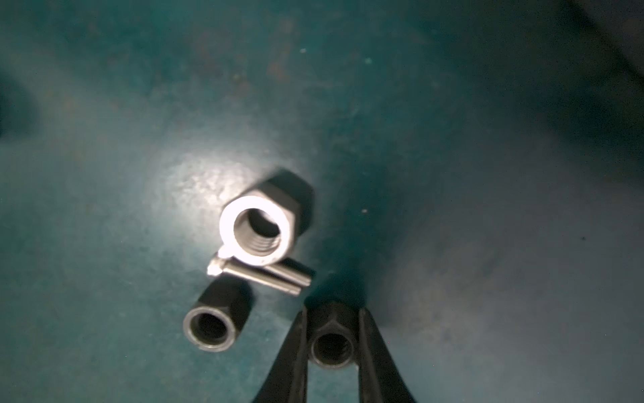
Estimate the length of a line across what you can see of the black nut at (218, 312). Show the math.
Actual span ≈ 2.1 cm
Edge pixels: (199, 297), (241, 330)
Span in the image = √((241 - 199)² + (330 - 297)²) = 53 px
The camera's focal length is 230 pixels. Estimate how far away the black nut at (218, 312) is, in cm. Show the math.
Distance from the camera = focal length · actual span / span in the image = 230 · 2.1 / 53 = 9.1 cm
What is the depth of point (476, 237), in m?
0.085
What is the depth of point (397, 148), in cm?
7.8
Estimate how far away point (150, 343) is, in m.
0.108
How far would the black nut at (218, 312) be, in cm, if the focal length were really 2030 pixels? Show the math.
Distance from the camera = focal length · actual span / span in the image = 2030 · 2.1 / 53 = 80.4 cm
